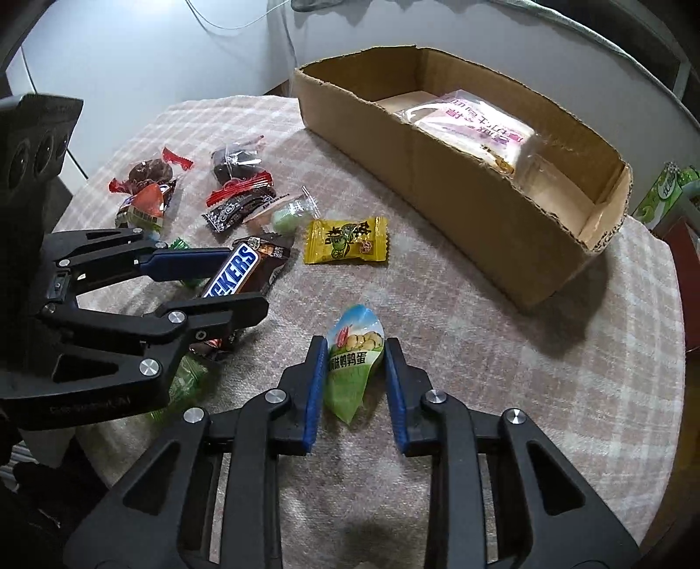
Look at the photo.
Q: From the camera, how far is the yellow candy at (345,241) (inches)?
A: 5.9 in, roughly.
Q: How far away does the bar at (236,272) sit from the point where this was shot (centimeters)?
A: The camera is 13.4 cm from the bar at (236,272).
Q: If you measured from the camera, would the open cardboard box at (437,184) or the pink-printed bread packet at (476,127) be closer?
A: I'd say the open cardboard box.
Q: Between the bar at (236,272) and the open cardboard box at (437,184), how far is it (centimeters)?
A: Close to 11.5 cm.
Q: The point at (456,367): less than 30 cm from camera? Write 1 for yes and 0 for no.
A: 1
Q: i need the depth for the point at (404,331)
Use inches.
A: Estimated at 5.1 in.
